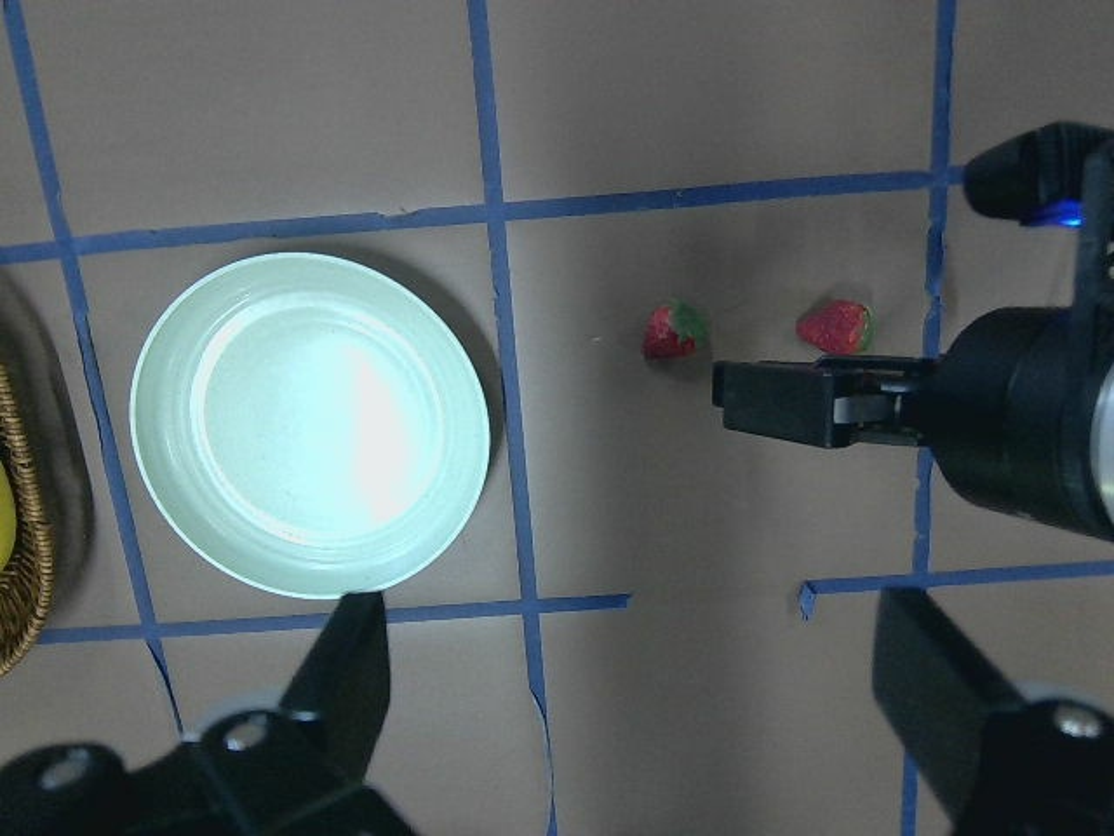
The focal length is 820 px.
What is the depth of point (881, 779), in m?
0.536
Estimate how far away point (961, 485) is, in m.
0.273
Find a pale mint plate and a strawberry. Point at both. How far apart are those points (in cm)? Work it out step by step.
Pale mint plate: at (310, 434), depth ≈ 46.5 cm
Strawberry: at (841, 326), depth ≈ 42.9 cm
Offset across the image ≈ 29.6 cm
Depth offset = 46.5 − 42.9 = 3.6 cm
Straight-line distance = √(offset across the image² + depth offset²) = √(29.6² + 3.6²) = 29.8 cm
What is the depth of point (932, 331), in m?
0.456
